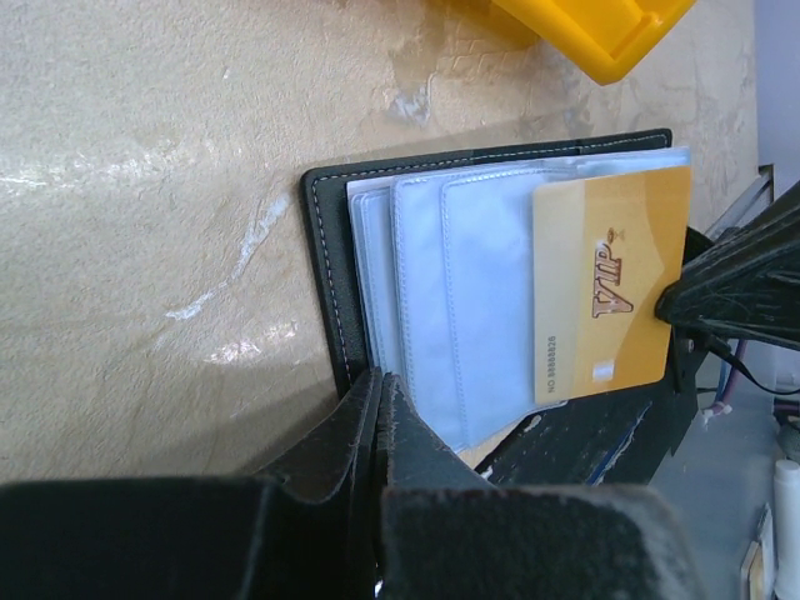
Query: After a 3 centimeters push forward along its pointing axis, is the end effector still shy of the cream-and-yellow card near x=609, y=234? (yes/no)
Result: yes
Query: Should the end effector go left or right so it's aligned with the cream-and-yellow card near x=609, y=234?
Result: right
